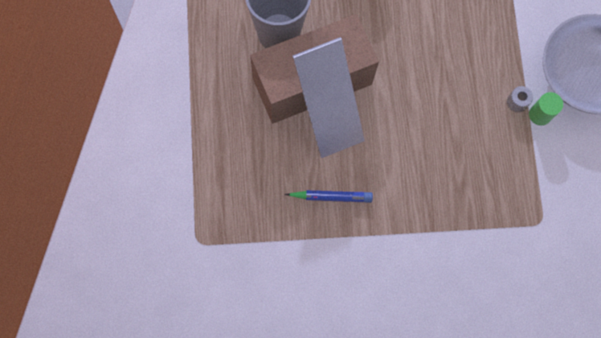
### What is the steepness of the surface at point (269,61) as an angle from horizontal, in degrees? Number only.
0

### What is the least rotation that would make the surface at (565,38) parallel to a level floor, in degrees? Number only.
44

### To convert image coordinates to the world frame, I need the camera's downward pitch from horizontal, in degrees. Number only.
75

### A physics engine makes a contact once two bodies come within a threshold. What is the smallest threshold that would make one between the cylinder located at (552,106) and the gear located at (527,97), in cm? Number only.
0.4

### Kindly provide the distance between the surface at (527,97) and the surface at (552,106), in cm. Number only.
3.4

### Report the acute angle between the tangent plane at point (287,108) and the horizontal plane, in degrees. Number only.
90

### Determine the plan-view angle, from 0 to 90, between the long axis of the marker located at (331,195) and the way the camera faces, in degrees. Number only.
87

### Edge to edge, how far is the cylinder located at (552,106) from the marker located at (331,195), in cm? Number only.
21.9

